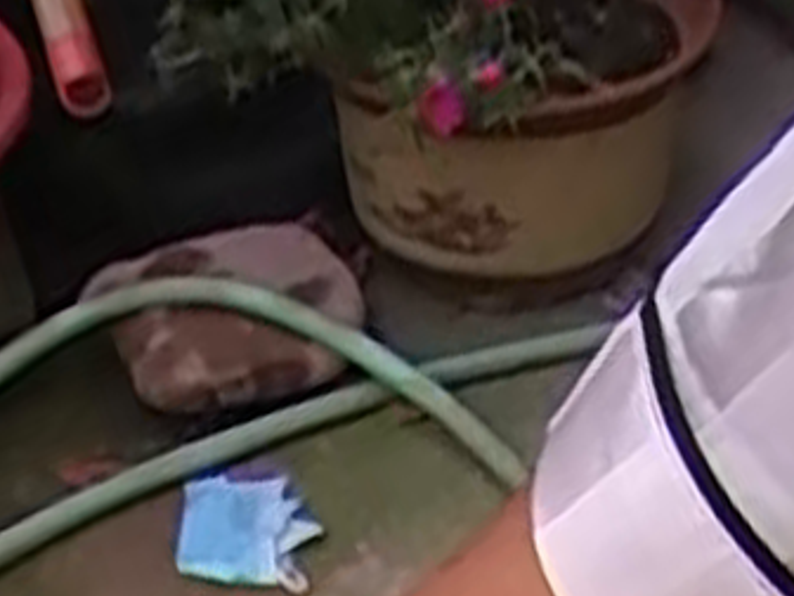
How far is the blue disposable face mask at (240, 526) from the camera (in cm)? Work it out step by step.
Edges: (176, 531), (325, 531)
Real size ≈ 9.3 cm
Size in the image = 325 − 176 = 149 px
Focal length ≈ 1880 px
Distance = focal length × real size ÷ size in the image = 1880 × 9.3 ÷ 149 = 117.3 cm
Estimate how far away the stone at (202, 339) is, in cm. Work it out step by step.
Edges: (115, 346), (360, 285)
Real size ≈ 17.3 cm
Size in the image = √((360 − 115)² + (346 − 285)²) = 252 px
Distance = focal length × real size ÷ size in the image = 1880 × 17.3 ÷ 252 = 129.1 cm
